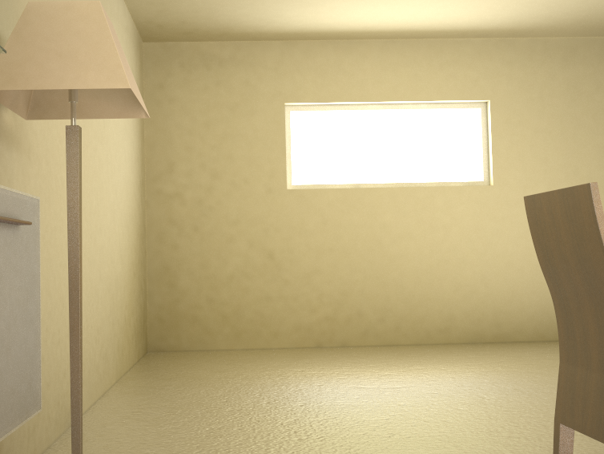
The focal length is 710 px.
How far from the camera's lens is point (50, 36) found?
242 centimetres

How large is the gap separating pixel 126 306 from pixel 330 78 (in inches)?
119

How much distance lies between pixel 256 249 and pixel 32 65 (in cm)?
457

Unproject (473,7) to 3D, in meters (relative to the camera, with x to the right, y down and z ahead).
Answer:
(1.48, -1.90, 6.24)

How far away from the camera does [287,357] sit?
622 centimetres

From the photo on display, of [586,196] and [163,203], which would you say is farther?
[163,203]

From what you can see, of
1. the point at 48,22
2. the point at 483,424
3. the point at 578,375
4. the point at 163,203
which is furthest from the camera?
the point at 163,203

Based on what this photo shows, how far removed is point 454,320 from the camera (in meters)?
6.97

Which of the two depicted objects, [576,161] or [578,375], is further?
[576,161]

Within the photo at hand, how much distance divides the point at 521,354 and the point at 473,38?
3.11 meters

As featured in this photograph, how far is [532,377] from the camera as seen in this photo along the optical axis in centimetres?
501

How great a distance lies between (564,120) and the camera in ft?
23.5

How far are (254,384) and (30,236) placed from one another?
3.31m

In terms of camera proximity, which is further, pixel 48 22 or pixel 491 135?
pixel 491 135

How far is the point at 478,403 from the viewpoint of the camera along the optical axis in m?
4.15

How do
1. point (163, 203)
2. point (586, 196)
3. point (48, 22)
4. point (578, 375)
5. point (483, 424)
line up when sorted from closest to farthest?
point (586, 196)
point (578, 375)
point (48, 22)
point (483, 424)
point (163, 203)

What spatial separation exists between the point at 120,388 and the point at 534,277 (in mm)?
4216

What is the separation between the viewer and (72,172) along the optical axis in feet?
8.37

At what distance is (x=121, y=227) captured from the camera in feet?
17.7

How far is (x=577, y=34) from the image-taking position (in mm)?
7144

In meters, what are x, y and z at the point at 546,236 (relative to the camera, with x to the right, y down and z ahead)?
(0.66, 0.02, 1.95)

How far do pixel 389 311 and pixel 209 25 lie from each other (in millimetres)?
3180

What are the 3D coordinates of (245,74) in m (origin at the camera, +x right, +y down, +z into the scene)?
(-0.55, -1.48, 6.92)
